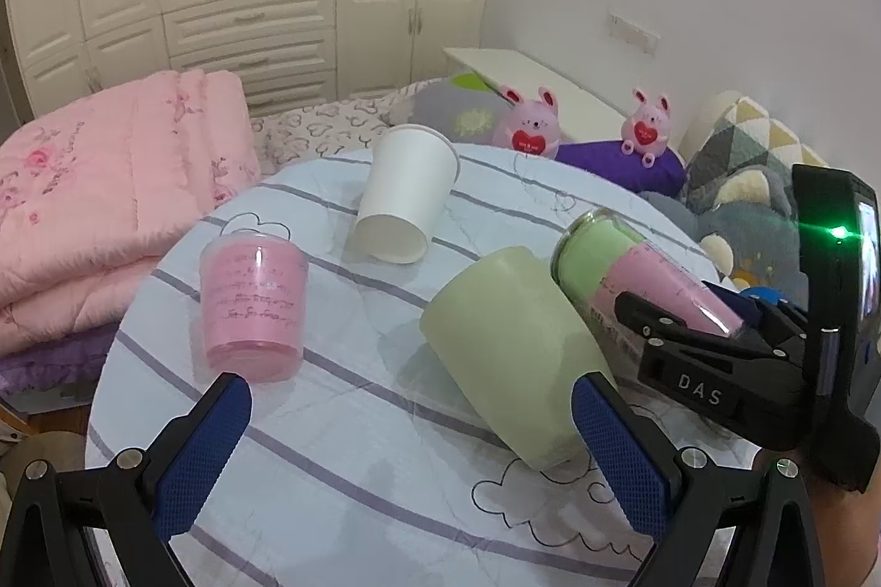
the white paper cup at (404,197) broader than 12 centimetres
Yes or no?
no
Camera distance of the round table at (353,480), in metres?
0.176 metres
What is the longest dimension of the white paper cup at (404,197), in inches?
4.2 inches
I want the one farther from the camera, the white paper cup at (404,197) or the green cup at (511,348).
the white paper cup
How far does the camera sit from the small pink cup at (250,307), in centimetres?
18.6 centimetres
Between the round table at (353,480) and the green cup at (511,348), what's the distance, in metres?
0.105 metres
